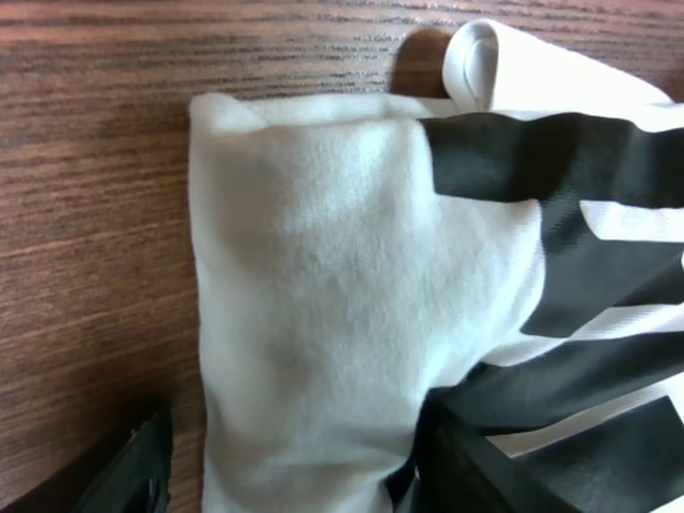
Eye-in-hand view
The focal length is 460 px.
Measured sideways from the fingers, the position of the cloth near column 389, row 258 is 1.6 centimeters to the right.
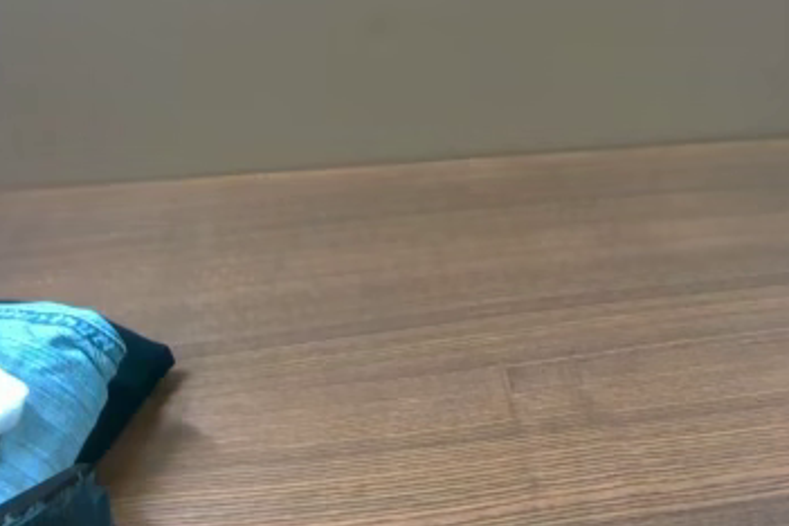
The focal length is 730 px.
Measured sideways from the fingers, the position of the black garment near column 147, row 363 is 15.7 centimeters to the left.
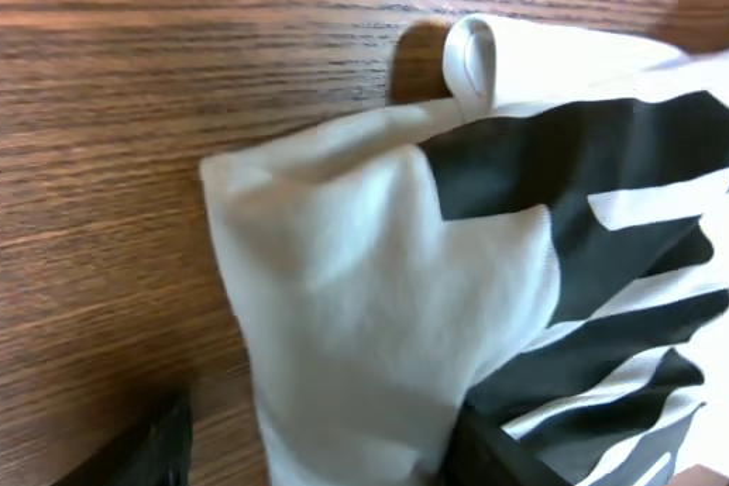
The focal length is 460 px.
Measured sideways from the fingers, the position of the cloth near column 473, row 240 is 3.0 centimeters to the right.
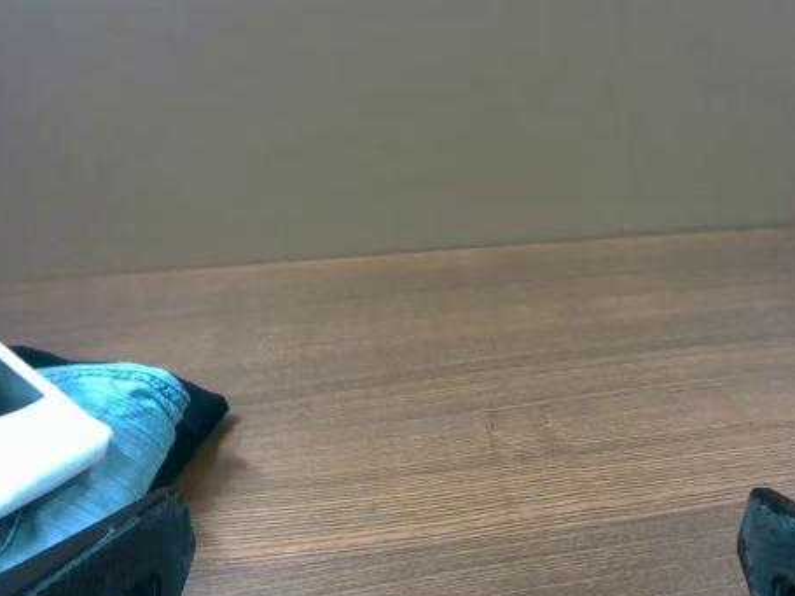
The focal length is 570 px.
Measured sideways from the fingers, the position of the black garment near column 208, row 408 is 16.4 centimeters to the left.
